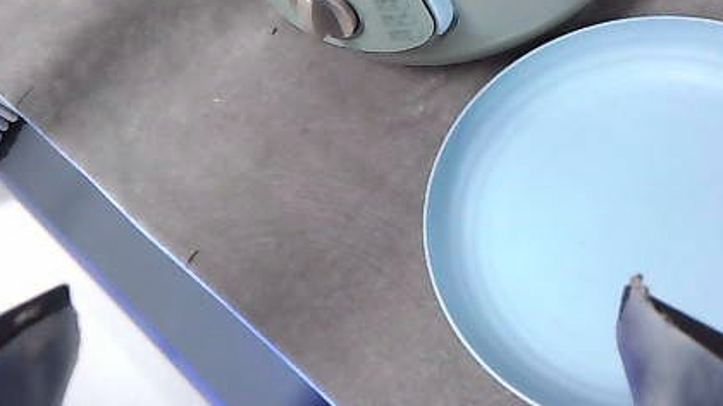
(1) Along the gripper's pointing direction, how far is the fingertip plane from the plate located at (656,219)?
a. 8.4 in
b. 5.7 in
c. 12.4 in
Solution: a
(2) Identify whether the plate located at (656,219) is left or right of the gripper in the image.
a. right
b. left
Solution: a
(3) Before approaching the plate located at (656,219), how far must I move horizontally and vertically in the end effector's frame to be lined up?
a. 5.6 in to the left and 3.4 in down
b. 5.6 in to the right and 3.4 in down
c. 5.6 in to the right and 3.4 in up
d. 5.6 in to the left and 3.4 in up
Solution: b
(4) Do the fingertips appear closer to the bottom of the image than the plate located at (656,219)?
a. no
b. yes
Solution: b
